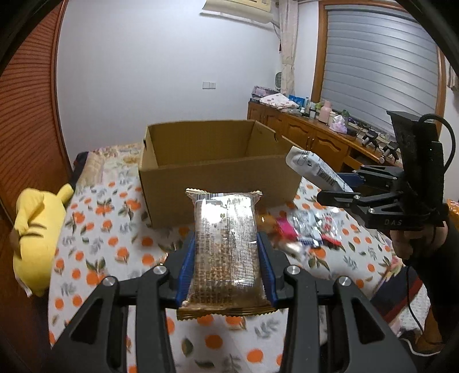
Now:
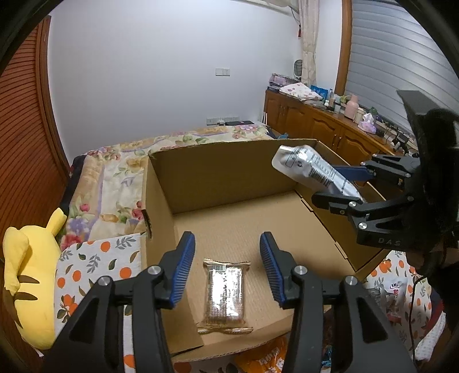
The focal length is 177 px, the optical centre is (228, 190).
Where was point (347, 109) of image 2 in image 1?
[321, 114]
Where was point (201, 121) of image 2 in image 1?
hidden
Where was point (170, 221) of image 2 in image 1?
[156, 166]
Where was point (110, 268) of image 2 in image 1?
[113, 194]
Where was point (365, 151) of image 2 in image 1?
[335, 148]
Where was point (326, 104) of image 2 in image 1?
[302, 111]
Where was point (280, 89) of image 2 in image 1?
[260, 100]
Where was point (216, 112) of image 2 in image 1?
hidden
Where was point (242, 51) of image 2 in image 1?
[226, 66]
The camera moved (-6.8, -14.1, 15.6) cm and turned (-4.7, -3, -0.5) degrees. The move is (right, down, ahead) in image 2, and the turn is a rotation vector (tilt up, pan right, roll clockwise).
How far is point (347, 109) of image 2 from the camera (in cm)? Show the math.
Same point in image 1: (321, 114)
Lens distortion: too large to triangulate
Depth ≈ 121.9 cm
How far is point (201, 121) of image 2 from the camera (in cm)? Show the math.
Same point in image 1: hidden, so can't triangulate
Depth ≈ 190.5 cm
